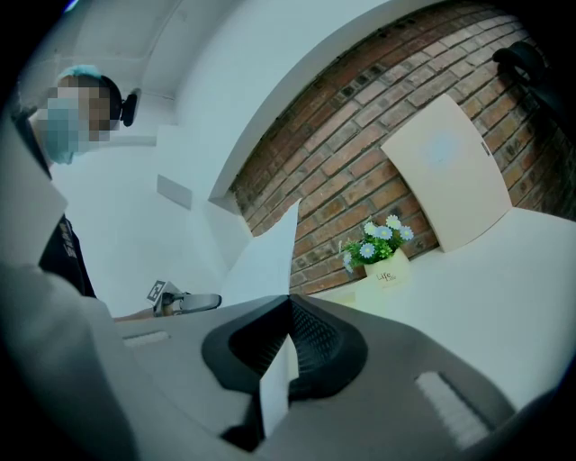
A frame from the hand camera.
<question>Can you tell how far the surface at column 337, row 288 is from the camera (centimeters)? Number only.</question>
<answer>48.1</answer>
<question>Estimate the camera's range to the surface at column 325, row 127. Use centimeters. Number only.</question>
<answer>39.1</answer>
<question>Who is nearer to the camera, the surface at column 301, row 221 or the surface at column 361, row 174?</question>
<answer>surface at column 361, row 174</answer>
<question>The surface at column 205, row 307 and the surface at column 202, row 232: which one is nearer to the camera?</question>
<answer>surface at column 205, row 307</answer>
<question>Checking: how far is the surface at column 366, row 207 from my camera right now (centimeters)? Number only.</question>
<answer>38.0</answer>
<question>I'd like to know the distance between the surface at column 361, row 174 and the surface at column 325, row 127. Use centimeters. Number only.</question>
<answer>20.4</answer>
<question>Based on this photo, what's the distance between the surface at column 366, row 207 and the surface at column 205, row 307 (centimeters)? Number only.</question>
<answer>47.2</answer>
